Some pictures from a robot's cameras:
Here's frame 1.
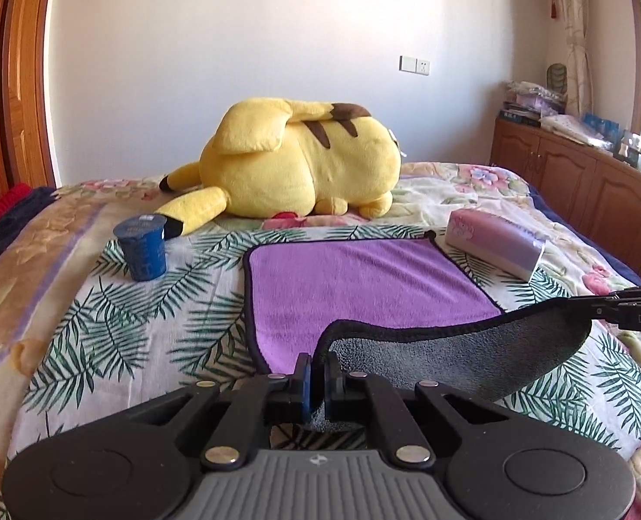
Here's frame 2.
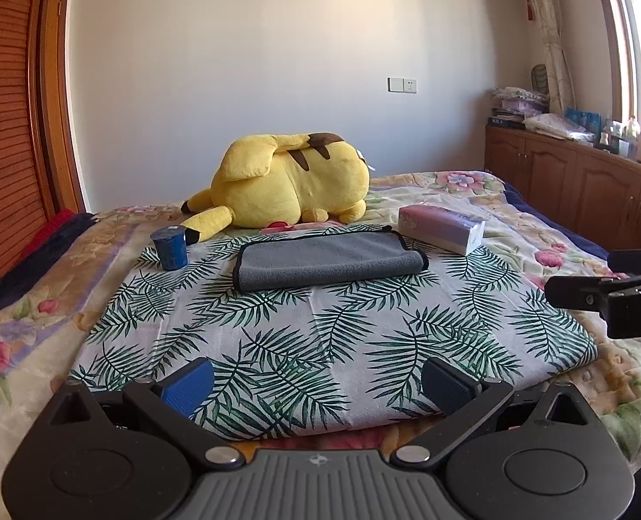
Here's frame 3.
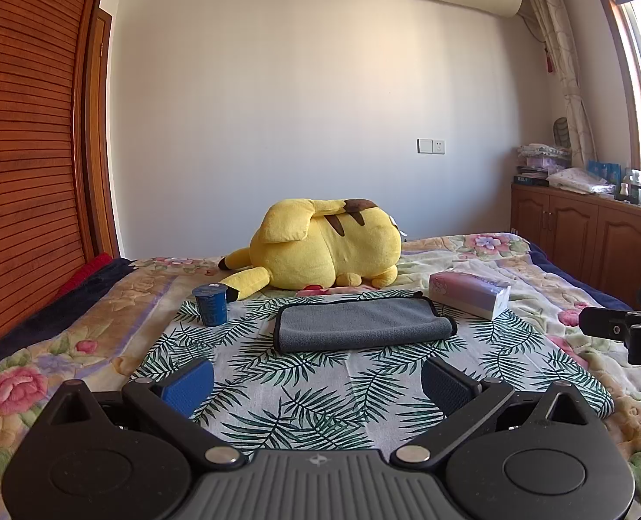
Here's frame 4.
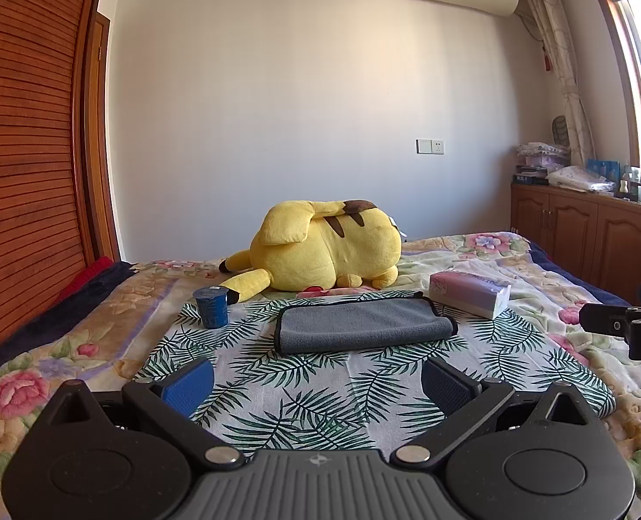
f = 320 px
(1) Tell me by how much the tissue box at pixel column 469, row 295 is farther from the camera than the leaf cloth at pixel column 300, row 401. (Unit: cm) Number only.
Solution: 20.5
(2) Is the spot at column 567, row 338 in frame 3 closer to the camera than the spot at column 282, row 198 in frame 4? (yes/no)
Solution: yes
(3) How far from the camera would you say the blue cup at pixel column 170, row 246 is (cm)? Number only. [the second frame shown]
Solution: 51.6
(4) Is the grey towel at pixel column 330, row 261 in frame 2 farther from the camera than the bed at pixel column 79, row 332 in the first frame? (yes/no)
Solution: yes
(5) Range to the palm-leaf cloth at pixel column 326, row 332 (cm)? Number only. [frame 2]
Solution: 36.9
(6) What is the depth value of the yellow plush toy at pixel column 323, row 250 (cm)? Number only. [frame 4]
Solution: 78.8
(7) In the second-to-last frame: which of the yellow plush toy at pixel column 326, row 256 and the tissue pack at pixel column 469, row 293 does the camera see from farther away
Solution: yellow plush toy
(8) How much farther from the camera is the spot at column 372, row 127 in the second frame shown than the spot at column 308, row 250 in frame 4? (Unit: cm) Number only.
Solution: 93.0
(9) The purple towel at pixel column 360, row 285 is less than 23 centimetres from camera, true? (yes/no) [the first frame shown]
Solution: no
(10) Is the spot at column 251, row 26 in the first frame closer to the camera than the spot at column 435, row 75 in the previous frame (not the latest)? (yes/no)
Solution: yes
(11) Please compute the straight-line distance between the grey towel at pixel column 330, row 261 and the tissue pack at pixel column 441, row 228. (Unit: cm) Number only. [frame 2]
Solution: 22.0
